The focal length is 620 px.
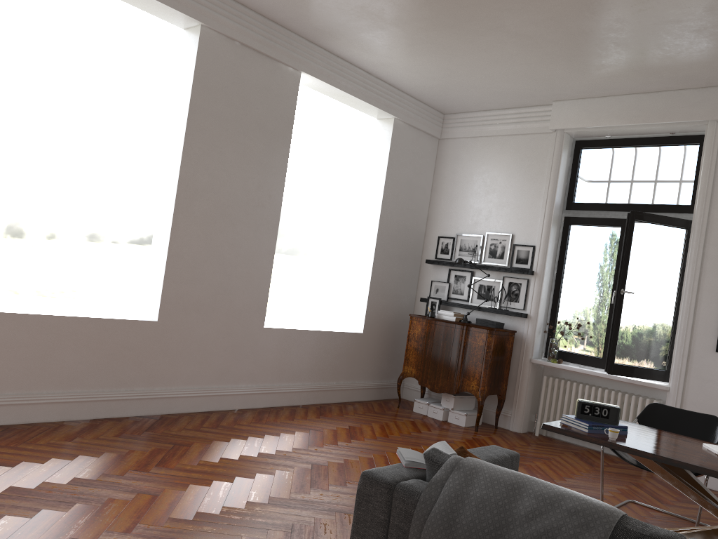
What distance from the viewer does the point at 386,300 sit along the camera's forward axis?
27.0 ft

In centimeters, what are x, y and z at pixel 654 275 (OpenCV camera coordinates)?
(315, -8, 663)

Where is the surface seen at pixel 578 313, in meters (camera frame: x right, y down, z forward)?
(2.62, 0.36, 7.43)

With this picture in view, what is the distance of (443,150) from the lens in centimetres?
862

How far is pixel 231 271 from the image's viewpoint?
6.30 meters

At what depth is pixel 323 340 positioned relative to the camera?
24.3ft

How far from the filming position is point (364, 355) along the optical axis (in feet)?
26.3

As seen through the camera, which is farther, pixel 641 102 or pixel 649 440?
pixel 641 102

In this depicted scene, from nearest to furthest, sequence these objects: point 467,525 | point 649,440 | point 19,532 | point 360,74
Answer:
point 467,525
point 19,532
point 649,440
point 360,74

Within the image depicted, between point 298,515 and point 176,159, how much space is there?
349 cm

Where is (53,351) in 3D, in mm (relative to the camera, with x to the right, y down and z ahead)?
(-2496, 557, 5081)

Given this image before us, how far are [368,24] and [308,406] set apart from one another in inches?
164

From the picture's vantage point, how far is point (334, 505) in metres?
4.15

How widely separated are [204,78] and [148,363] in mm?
2700

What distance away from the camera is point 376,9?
5.69 meters

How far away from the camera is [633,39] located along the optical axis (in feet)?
18.2

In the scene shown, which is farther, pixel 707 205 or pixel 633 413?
pixel 633 413

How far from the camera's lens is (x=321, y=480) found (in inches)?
182

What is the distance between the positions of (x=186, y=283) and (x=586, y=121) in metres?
4.81

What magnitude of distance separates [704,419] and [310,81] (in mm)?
5103

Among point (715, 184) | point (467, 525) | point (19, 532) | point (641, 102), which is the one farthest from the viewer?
point (641, 102)

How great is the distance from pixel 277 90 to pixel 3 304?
43.9 feet

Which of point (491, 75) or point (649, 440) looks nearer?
point (649, 440)
